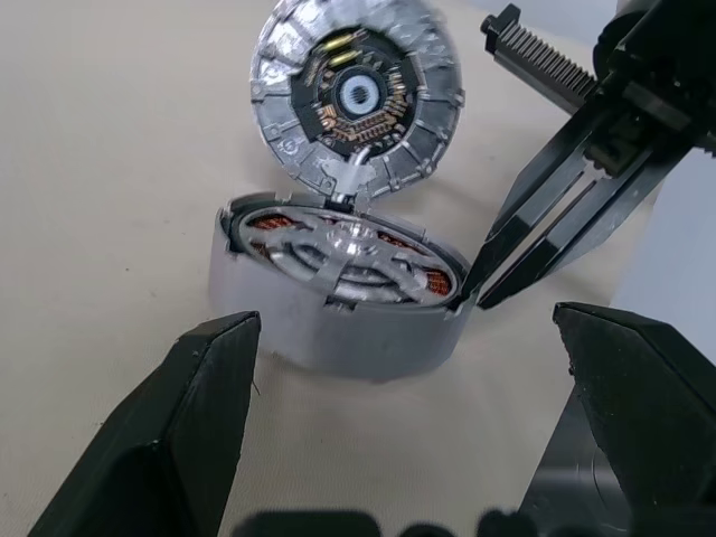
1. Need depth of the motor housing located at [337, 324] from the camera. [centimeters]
12.9
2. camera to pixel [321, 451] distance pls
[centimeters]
13.8
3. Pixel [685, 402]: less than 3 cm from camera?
no
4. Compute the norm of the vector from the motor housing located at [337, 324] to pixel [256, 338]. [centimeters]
2.9
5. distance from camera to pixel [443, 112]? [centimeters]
17.4
